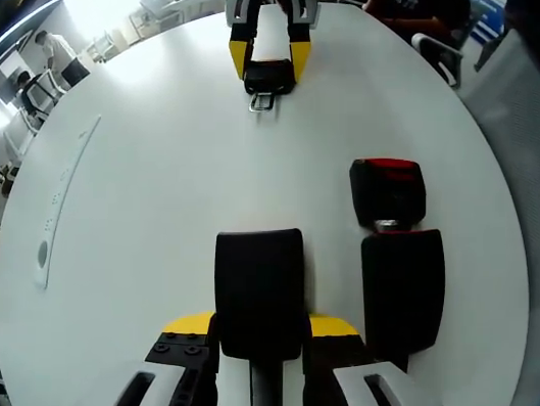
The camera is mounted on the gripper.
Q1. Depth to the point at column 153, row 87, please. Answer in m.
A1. 0.251 m

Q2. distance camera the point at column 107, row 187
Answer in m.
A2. 0.181 m

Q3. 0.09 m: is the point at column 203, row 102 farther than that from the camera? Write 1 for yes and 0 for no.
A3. 1

